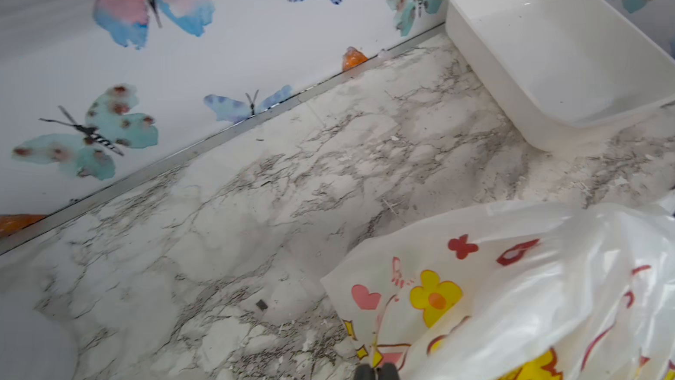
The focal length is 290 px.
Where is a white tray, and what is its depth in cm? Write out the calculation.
Location: (573, 72)
Edge pixels: (493, 95), (611, 6)
Span in the image = √((611 - 493)² + (95 - 6)²) = 148 px
Actual span ≈ 25.1 cm
Depth = focal length × actual span / span in the image = 290 × 25.1 / 148 = 49.2 cm
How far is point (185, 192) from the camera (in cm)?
40.5
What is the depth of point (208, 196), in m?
0.403
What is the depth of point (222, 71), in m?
0.415
